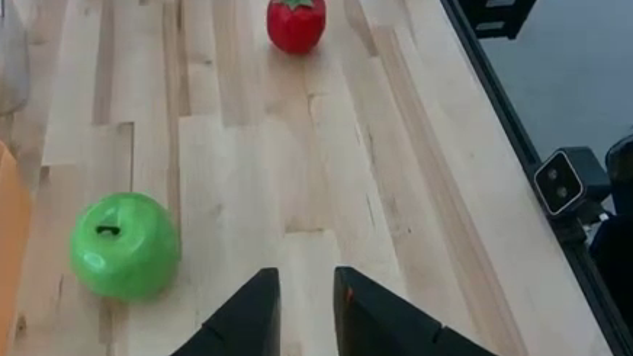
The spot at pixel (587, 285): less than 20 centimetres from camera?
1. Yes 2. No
2
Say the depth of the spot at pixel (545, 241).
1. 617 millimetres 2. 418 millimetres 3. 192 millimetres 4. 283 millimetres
2
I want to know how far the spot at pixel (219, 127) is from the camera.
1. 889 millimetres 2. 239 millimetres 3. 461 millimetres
3
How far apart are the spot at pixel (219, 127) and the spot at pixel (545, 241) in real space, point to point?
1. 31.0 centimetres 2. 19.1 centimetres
1
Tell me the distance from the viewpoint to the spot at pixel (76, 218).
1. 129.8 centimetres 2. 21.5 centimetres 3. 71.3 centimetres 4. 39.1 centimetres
4
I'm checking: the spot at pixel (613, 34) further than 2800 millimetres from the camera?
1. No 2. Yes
1
